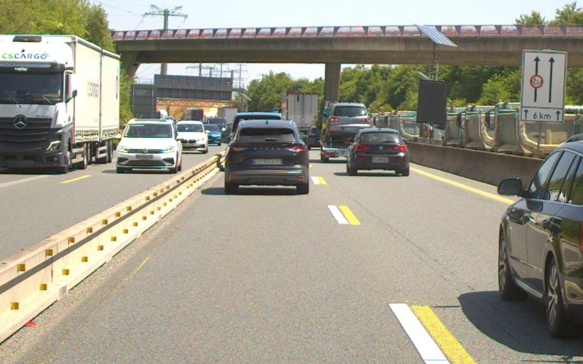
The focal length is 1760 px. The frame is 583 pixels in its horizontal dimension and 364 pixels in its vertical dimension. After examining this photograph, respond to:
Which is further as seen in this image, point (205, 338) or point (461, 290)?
point (461, 290)

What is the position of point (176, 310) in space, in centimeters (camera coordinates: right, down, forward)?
(-95, 105, 1446)

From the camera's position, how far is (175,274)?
17.6 m

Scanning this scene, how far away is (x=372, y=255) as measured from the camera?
20203 mm

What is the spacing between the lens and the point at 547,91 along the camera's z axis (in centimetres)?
4918

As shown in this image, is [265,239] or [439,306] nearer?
[439,306]

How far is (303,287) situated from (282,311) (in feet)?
6.90

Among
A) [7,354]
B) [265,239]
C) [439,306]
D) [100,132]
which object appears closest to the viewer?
[7,354]

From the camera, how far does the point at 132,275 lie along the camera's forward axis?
17539 millimetres

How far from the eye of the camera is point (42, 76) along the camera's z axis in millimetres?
52435

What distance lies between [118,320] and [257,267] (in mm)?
5039

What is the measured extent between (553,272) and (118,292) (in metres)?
4.41

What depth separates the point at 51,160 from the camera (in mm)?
50147

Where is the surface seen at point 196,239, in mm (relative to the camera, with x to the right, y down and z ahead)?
(-1223, 744, 22707)

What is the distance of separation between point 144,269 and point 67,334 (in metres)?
5.56

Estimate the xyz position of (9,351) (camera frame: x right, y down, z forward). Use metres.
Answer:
(-1.85, 1.11, 11.56)

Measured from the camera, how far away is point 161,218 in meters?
24.4

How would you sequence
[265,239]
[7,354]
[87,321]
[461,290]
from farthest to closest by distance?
[265,239] > [461,290] > [87,321] > [7,354]

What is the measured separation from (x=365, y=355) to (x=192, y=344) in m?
1.25

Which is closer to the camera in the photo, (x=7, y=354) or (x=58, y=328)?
(x=7, y=354)

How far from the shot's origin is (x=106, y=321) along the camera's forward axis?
44.1 feet

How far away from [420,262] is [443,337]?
6.88 m

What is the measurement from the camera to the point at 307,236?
76.8ft
